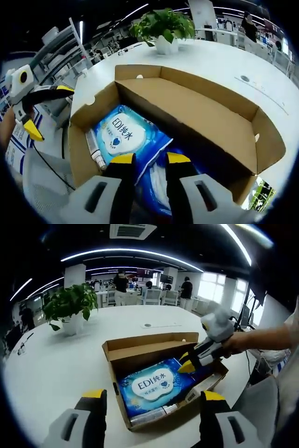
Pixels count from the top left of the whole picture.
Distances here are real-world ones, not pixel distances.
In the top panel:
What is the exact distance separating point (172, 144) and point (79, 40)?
2258 millimetres

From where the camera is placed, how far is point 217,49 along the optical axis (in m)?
0.440

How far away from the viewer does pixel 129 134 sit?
157 mm

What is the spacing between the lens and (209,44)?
21.09 inches

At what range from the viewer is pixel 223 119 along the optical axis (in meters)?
0.114

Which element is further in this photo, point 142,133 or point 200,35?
point 200,35

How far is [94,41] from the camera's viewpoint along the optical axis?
166.80 inches

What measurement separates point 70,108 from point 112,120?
1.521 meters

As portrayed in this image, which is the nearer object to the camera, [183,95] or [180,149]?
[180,149]

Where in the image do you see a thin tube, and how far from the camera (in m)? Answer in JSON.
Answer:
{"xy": [94, 151], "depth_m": 0.168}

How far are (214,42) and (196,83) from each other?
2.634ft

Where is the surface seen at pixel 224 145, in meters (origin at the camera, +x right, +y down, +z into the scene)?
(0.069, 0.033, 0.067)

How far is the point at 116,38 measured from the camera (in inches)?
185.15

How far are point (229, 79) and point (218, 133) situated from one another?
27.9 centimetres

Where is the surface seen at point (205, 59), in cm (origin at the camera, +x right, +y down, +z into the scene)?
(26.5, -24.4, 36.8)

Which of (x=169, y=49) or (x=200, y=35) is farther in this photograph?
(x=200, y=35)

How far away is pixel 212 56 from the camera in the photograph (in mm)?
377

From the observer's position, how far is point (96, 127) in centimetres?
22.0
